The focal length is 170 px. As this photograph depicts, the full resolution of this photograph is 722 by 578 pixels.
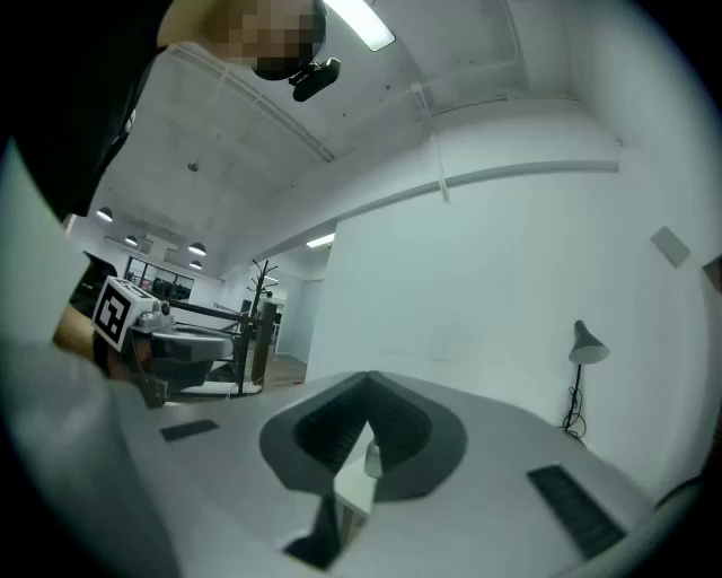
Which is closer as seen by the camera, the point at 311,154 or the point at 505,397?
the point at 505,397

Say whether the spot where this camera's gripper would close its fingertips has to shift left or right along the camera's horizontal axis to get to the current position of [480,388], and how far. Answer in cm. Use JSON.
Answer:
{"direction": "right", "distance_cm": 50.5}

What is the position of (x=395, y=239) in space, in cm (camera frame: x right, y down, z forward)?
(20.7, -33.4, 116.0)

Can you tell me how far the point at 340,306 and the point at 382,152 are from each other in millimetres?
1756

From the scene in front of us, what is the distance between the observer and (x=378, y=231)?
128.6 cm

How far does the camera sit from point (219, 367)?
2062 millimetres

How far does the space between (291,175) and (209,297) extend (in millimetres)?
5617

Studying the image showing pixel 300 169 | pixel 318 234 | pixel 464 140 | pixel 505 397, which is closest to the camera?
pixel 505 397

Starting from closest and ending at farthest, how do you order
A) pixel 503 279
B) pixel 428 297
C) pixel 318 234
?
1. pixel 503 279
2. pixel 428 297
3. pixel 318 234

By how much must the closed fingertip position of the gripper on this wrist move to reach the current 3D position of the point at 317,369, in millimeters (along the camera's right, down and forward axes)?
(-360, 572, 1081)

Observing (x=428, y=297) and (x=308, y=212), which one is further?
(x=308, y=212)

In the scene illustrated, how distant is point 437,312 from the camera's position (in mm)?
835

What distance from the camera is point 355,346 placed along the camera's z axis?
1063mm

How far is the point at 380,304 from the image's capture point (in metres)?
1.06

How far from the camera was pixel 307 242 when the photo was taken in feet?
7.39

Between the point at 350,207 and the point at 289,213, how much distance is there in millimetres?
1666

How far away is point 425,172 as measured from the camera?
1.14 metres

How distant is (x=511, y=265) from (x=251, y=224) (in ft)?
18.62

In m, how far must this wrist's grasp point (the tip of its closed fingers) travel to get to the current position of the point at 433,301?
0.84

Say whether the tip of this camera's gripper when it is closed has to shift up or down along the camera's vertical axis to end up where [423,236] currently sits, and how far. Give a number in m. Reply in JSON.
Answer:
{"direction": "up", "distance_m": 0.379}

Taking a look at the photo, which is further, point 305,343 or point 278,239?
point 305,343

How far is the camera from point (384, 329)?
0.98m

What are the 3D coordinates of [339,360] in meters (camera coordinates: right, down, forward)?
(-0.185, 0.502, 1.100)

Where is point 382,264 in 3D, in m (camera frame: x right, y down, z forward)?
(0.117, -0.155, 1.152)

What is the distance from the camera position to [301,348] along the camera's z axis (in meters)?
4.49

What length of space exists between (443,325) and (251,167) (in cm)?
435.3

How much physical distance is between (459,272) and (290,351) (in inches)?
202.96
